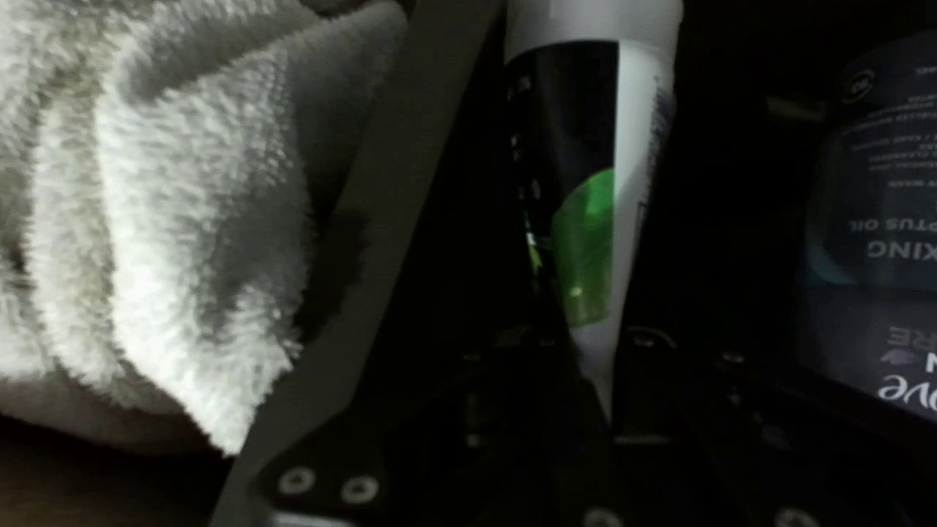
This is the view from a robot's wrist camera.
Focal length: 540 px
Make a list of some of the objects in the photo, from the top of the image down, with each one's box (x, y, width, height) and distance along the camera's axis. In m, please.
- white fluffy towel: [0, 0, 406, 455]; 0.105 m
- dark blue bottle: [796, 1, 141, 419]; 0.153 m

